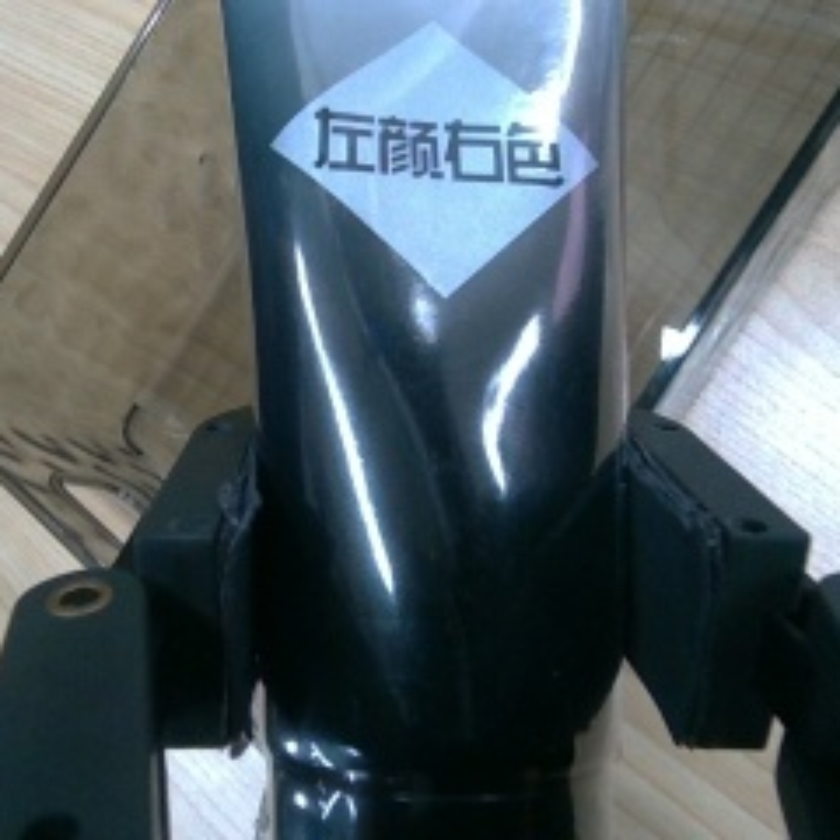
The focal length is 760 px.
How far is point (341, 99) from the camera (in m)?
0.072
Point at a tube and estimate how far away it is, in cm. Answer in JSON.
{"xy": [425, 113], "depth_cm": 7.3}
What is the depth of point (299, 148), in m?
0.073
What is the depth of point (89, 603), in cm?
6.6
